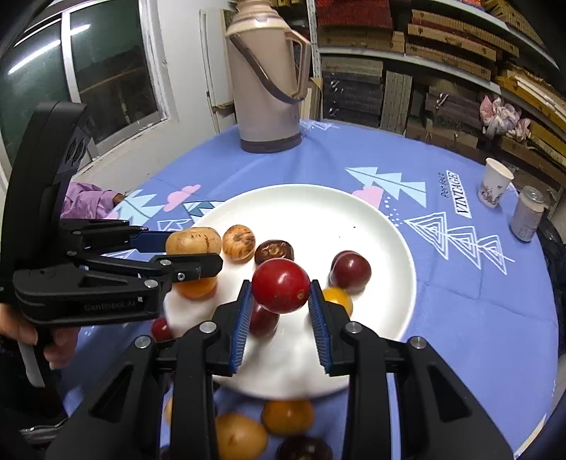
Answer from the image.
Prompt: Is the width of the red tomato seen at (279, 283) larger than 0.07 meters? Return a boolean.
Response: False

Prompt: Would a robot that picked up the plate seen at (321, 221) and carried it to the red tomato seen at (279, 283) need to move it farther from the camera or closer to the camera?
Response: Closer

